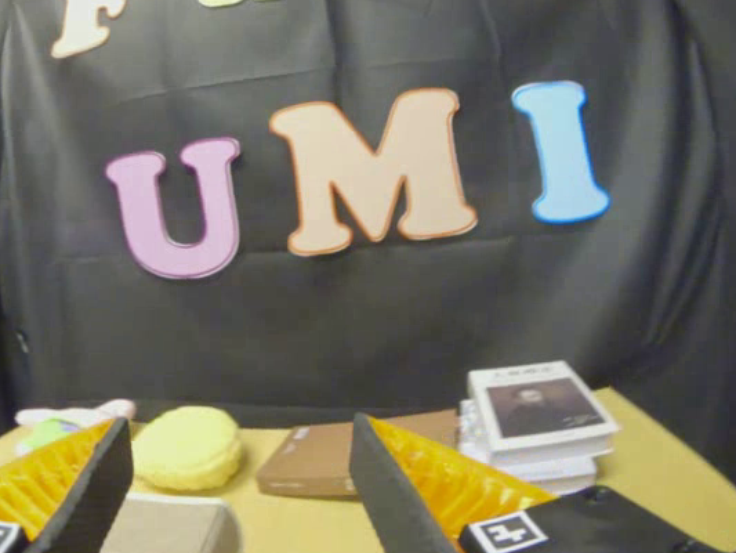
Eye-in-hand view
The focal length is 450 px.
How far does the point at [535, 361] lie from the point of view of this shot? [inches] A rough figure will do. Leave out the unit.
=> 35
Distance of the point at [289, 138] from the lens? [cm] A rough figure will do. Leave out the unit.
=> 83
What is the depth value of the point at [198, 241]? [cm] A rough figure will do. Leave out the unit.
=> 85
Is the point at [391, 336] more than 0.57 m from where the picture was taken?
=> Yes
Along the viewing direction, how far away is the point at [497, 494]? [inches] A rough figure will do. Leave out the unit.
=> 4
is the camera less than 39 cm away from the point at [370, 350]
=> No
